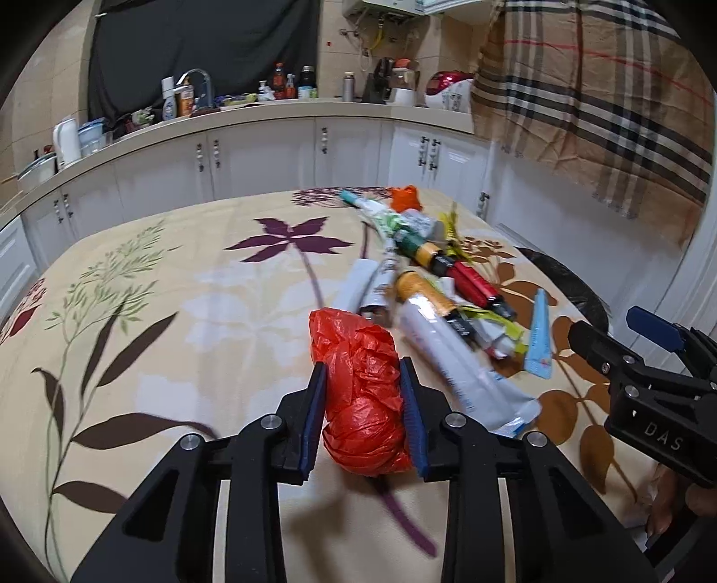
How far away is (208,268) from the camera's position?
241mm

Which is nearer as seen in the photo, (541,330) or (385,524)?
(385,524)

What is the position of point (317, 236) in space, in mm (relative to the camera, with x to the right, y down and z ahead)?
(-51, -71, 298)

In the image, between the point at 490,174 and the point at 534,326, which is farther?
the point at 490,174

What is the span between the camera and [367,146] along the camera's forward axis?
107.8 centimetres

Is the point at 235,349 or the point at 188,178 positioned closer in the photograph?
the point at 235,349

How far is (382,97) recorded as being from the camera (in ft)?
3.83

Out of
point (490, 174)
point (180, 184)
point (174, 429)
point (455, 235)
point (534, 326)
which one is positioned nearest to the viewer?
point (174, 429)

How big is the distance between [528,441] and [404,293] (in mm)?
151

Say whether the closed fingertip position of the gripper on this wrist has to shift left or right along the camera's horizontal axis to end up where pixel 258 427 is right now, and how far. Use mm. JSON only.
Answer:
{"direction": "left", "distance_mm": 31}

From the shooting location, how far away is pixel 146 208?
833 millimetres

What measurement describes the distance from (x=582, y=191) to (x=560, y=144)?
11.6 cm

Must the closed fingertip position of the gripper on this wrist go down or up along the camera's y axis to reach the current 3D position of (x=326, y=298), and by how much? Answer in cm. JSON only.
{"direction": "up", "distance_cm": 3.7}

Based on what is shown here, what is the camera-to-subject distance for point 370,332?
121 millimetres

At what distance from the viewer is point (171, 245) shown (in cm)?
27.8

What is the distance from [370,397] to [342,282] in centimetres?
14.3

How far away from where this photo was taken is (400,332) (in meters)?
0.19

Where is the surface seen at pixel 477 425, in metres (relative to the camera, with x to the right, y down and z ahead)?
(0.035, 0.038, 0.072)

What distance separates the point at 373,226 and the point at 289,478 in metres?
0.29

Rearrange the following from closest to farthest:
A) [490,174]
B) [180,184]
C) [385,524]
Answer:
1. [385,524]
2. [490,174]
3. [180,184]

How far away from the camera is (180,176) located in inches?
32.87

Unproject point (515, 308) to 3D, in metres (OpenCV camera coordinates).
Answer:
(0.135, 0.007, 0.217)

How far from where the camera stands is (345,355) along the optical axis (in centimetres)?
11.4

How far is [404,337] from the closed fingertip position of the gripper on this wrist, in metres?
0.07

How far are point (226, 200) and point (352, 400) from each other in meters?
0.42

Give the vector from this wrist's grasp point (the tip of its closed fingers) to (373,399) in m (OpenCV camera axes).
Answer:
(0.005, 0.003, -0.030)

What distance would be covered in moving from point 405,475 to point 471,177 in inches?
32.99
